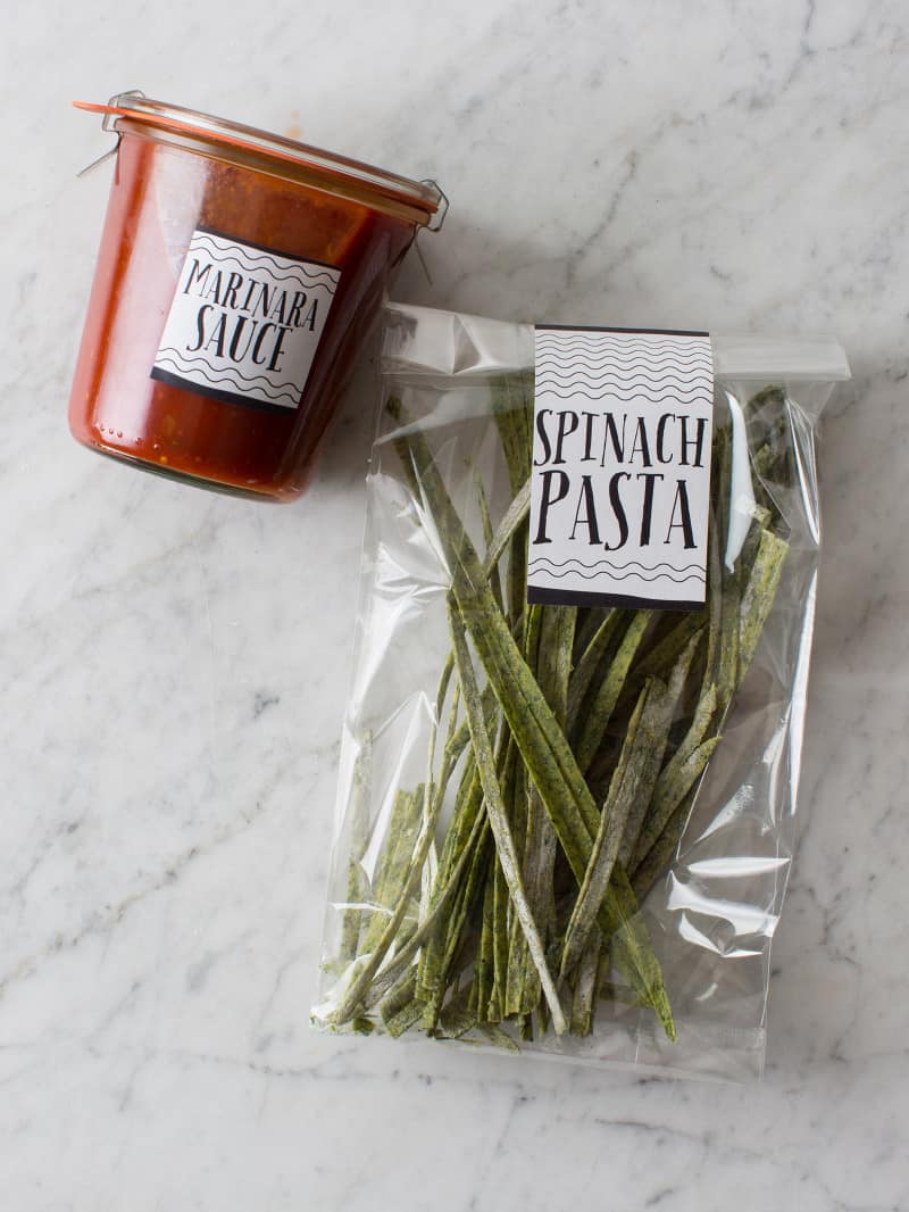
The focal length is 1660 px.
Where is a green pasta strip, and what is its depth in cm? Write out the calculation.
Location: (533, 729)
Edge pixels: (413, 433), (669, 1034)
Size in the image = √((669 - 413)² + (1034 - 433)²) = 653 px
Physical size ≈ 21.0 cm
Depth = focal length × physical size / size in the image = 1660 × 21.0 / 653 = 53.4 cm
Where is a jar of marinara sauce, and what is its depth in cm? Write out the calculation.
Location: (233, 296)
Edge pixels: (175, 478), (276, 135)
Size in the image = √((276 - 175)² + (478 - 135)²) = 358 px
Physical size ≈ 11.4 cm
Depth = focal length × physical size / size in the image = 1660 × 11.4 / 358 = 52.9 cm
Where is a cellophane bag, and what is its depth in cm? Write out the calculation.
Location: (567, 730)
Edge pixels: (531, 330), (549, 1051)
Size in the image = √((549 - 531)² + (1051 - 330)²) = 721 px
Physical size ≈ 23.9 cm
Depth = focal length × physical size / size in the image = 1660 × 23.9 / 721 = 55.0 cm
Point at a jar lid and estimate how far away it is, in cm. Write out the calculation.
Location: (273, 157)
Edge pixels: (73, 102), (443, 207)
Size in the image = √((443 - 73)² + (207 - 102)²) = 385 px
Physical size ≈ 12.1 cm
Depth = focal length × physical size / size in the image = 1660 × 12.1 / 385 = 52.2 cm
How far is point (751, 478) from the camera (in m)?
0.551
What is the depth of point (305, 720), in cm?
60.3
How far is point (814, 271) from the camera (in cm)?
60.7
